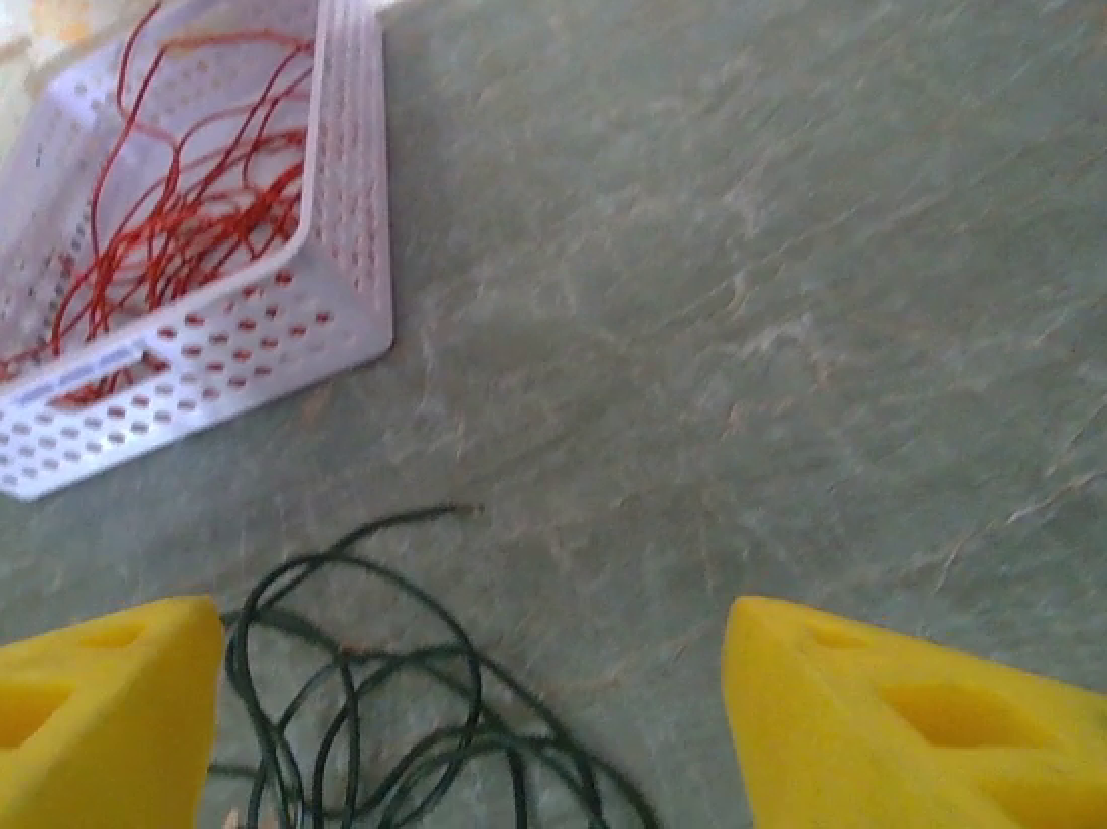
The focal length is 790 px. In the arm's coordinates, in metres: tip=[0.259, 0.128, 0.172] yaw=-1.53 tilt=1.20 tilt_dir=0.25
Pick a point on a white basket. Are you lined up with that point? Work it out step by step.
White basket: pixel (304, 314)
Going straight down, the gripper lands at: (763, 826)
Gap right in the picture ≈ -0.133 m
Gap up in the picture ≈ 0.188 m
Picture right, in the arm's axes = (cos(yaw), sin(yaw)) = (cos(-1.53), sin(-1.53)) = (0.041, -0.999)
Picture up, in the arm's axes = (-sin(yaw), cos(yaw)) = (0.999, 0.041)
Move = gap right × picture right + gap up × picture up = -0.133 × (0.041, -0.999) + 0.188 × (0.999, 0.041) = (0.182, 0.141) m
Target = tip + move = (0.259, 0.128) + (0.182, 0.141) = (0.441, 0.269) m
Length of the move = √(0.182² + 0.141²) = 0.230 m
Lined up (within 0.02 m)? 0.230 ≥ 0.02, so no
